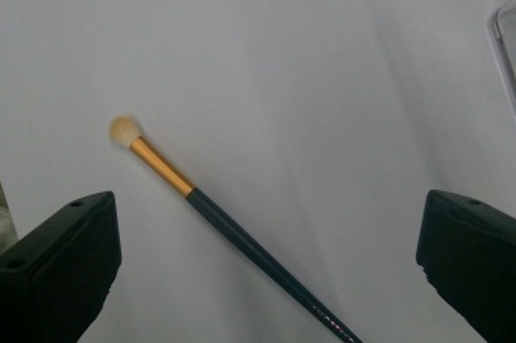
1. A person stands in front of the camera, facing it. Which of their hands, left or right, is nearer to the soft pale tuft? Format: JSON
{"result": "right"}
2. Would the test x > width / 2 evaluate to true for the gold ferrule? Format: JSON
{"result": "no"}
